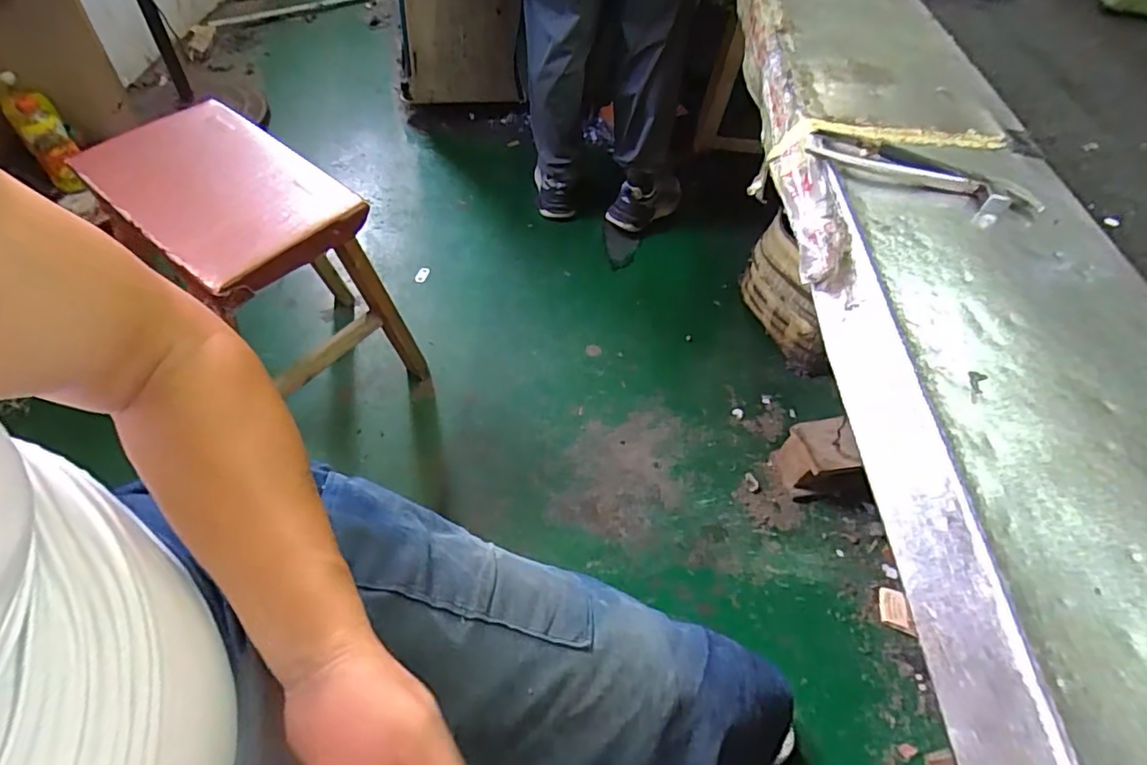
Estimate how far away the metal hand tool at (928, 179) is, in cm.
51.7
